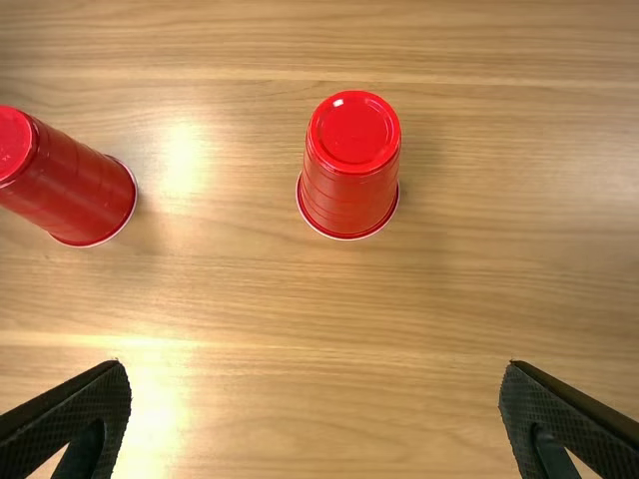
Question: Estimate the camera's range to the spot at (167, 350). Give it in centimetres.
Answer: approx. 34.3 centimeters

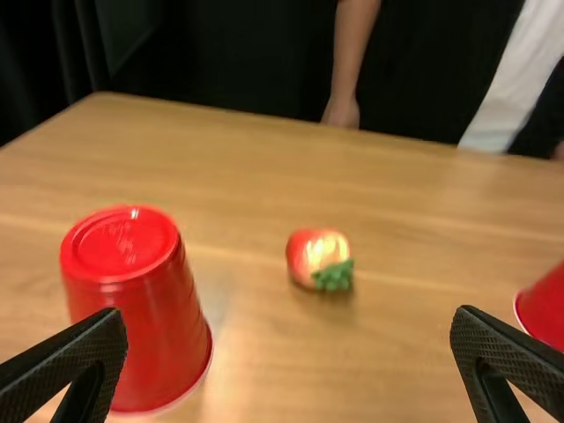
Question: Estimate the camera's range to the spot at (546, 155). Give it in centimetres.
Answer: approx. 65.9 centimeters

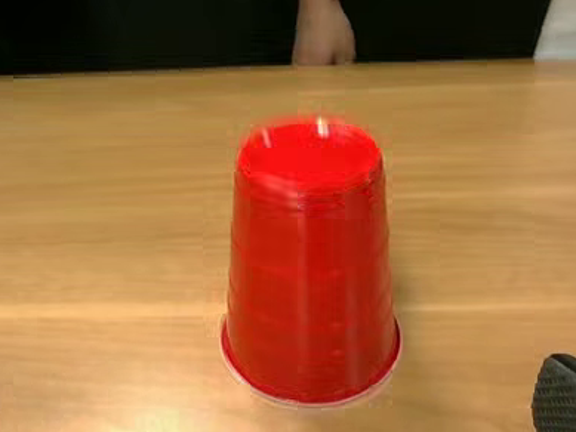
Question: Estimate the camera's range to the spot at (554, 28). Give it in centimetres.
Answer: approx. 63.7 centimeters

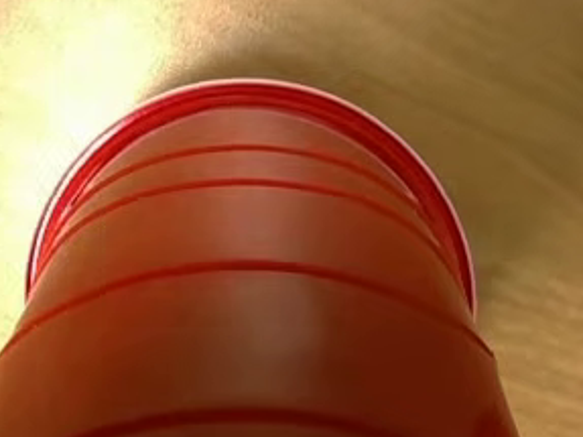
Question: Estimate the camera's range to the spot at (112, 94). Give it in centimetres.
Answer: approx. 18.1 centimeters

